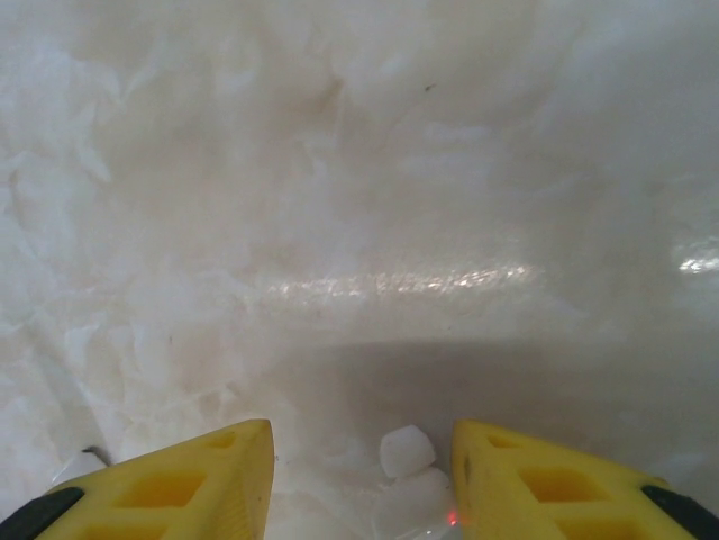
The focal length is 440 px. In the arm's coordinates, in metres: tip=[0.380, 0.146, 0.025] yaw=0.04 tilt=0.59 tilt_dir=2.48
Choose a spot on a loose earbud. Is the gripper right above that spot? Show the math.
Loose earbud: pixel (406, 451)
Where the gripper would land: (389, 417)
Gap right in the picture ≈ 0.005 m
Gap up in the picture ≈ -0.007 m
Picture right, in the arm's axes = (cos(yaw), sin(yaw)) = (cos(0.04), sin(0.04)) = (0.999, 0.040)
Picture up, in the arm's axes = (-sin(yaw), cos(yaw)) = (-0.040, 0.999)
Move = gap right × picture right + gap up × picture up = 0.005 × (0.999, 0.040) + (-0.007) × (-0.040, 0.999) = (0.005, -0.007) m
Goal = tip + move = (0.380, 0.146) + (0.005, -0.007) = (0.385, 0.139) m
Distance to move = √(0.005² + (-0.007)²) = 0.009 m
Lined up (within 0.02 m)? 0.009 < 0.02, so yes
